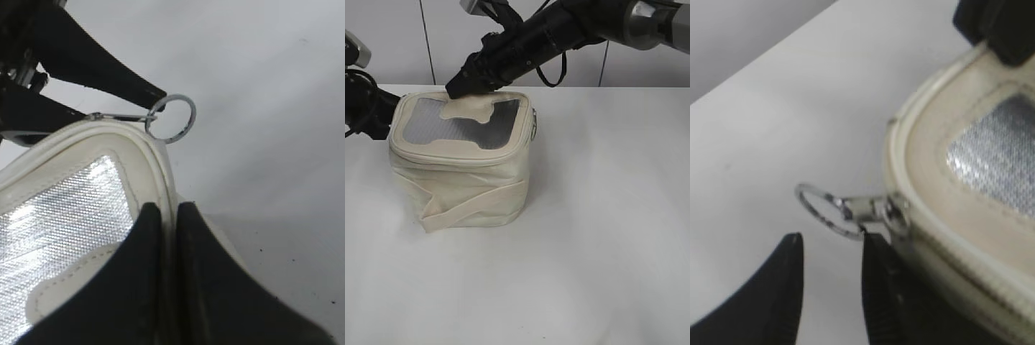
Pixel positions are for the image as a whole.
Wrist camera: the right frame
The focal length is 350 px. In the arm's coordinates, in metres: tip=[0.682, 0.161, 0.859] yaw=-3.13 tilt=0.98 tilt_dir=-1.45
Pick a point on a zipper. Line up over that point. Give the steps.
Zipper: at (969, 269)
Where the gripper would land: (859, 325)
Gap right in the image: about 0.036 m
Gap up in the image: about -0.013 m, ignoring height (the point only appears above the landing spot because of the viewpoint)
Image right, in the arm's axes = (cos(yaw), sin(yaw)) = (cos(-3.13), sin(-3.13)) = (-1.000, -0.012)
Image up, in the arm's axes = (-sin(yaw), cos(yaw)) = (0.012, -1.000)
Move = gap right * image right + gap up * image up = 0.036 * (-1.000, -0.012) + (-0.013) * (0.012, -1.000) = (-0.036, 0.013) m
New position = tip + move = (0.682, 0.161) + (-0.036, 0.013) = (0.646, 0.174) m
Distance to move = sqrt((-0.036)^2 + 0.013^2) = 0.038 m
Lined up before moving (within 0.02 m)? 0.038 >= 0.02, so no
